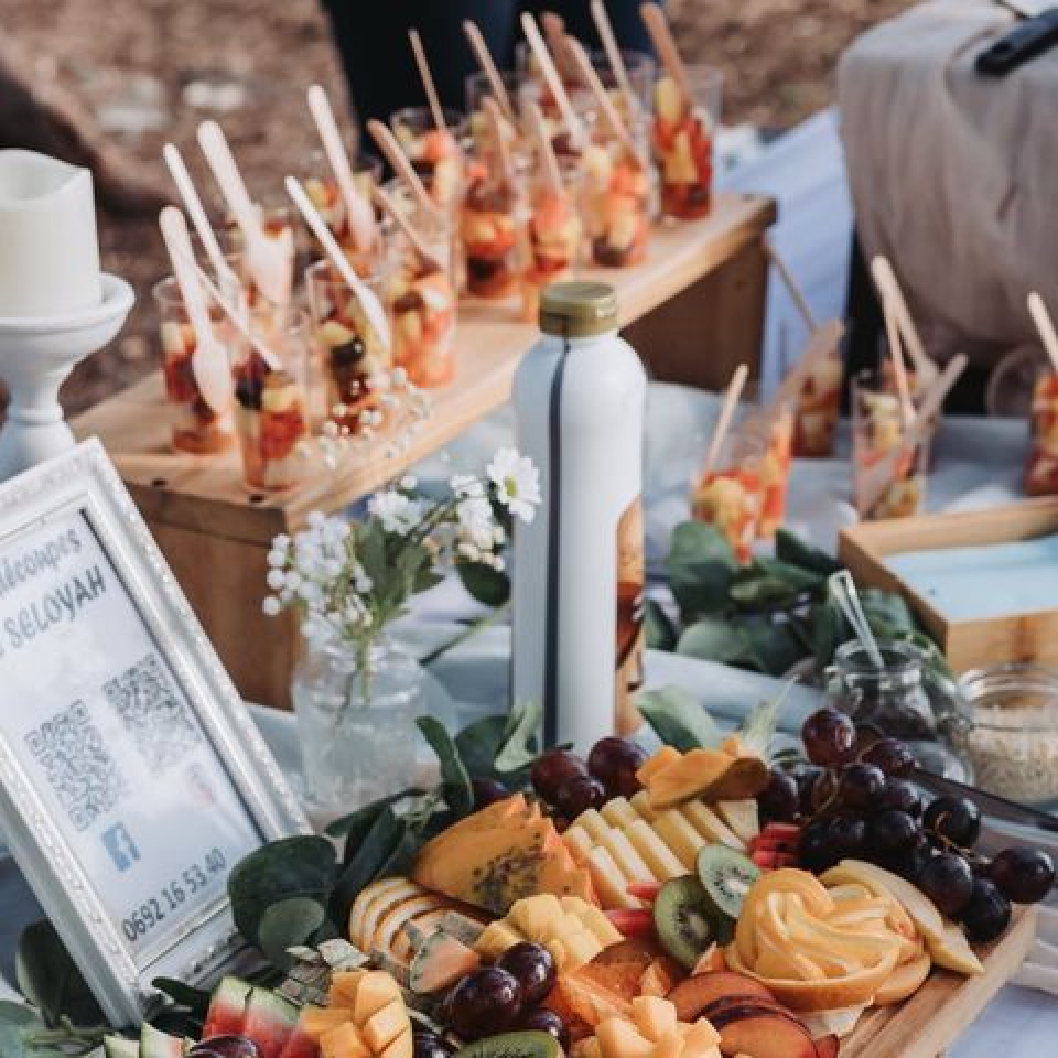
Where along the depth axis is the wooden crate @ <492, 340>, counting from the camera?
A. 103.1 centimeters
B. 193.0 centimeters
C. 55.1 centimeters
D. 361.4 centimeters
B.
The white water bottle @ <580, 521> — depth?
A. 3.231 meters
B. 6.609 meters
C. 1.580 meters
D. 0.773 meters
C.
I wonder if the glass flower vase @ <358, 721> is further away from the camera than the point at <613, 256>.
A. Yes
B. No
B.
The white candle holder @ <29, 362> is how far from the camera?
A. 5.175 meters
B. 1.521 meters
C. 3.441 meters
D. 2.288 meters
B.
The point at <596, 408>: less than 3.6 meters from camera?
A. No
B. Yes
B.
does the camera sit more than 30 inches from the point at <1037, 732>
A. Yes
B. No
A.
